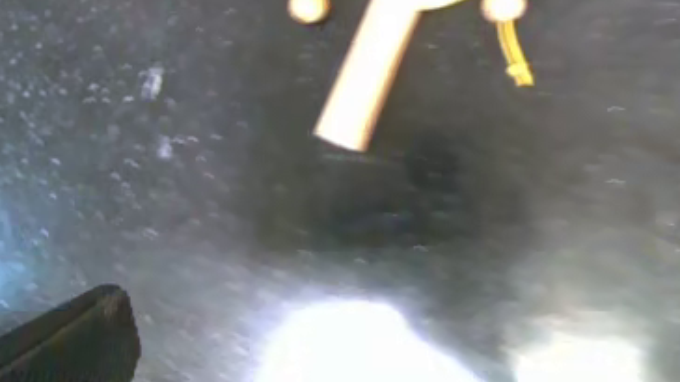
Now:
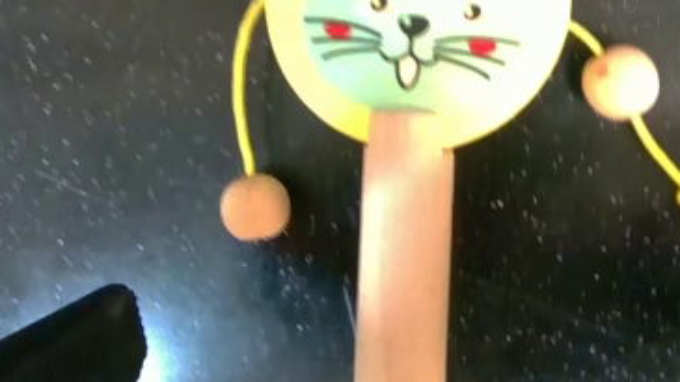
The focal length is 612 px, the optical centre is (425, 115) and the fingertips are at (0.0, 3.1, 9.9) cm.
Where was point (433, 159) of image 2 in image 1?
[409, 11]
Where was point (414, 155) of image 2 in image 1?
[400, 7]
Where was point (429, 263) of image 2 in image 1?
[389, 58]
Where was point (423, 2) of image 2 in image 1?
out of view
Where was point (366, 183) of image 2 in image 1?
[367, 12]
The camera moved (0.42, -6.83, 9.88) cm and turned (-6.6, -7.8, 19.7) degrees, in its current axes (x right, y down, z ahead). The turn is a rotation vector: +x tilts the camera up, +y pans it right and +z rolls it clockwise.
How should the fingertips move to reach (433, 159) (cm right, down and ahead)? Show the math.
Same point in image 1: (409, 11)
Lens distortion: small
With the camera's turn undone = (409, 11) rotated by (6.6, 7.8, -19.7) degrees = (444, -65)
Disparity in y = -65 − 159 = -224 px
Pixels from centre = -65 − 115 = -180 px
Depth = (focal length × move down − pixels from centre × move ahead) / disparity = (612 × (-6.83) − (-180) × 9.88) / (-224) = (-4179.96 − (-1778.4)) / (-224) = -2401.56 / (-224) = 10.7 cm
Right of the camera = (x − centre x) × depth / focal length = (433 − 425) × 10.7 / 612 = 0.1 cm
Down from the camera = (y − centre y) × depth / focal length = (159 − 115) × 10.7 / 612 = 0.8 cm
Offset = (right, down, depth) − fingertips = (0.1, 0.8, 10.7) − (0.0, 3.1, 9.9) = (0.1, -2.3, 0.8) cm
Would closing now pinch that exact spot? no
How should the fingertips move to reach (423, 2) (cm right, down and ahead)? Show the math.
Same point in image 1: out of view, so can't triangulate
Depth by eye ≈ 9.5 cm
Right of the camera = (x − centre x) × depth / focal length = (423 − 425) × 9.5 / 612 = 0.0 cm
Down from the camera = (y − centre y) × depth / focal length = (2 − 115) × 9.5 / 612 = -1.8 cm
Offset = (right, down, depth) − fingertips = (0.0, -1.8, 9.5) − (0.0, 3.1, 9.9) = (0.0, -4.9, -0.4) cm
Would closing now pinch that exact spot? no
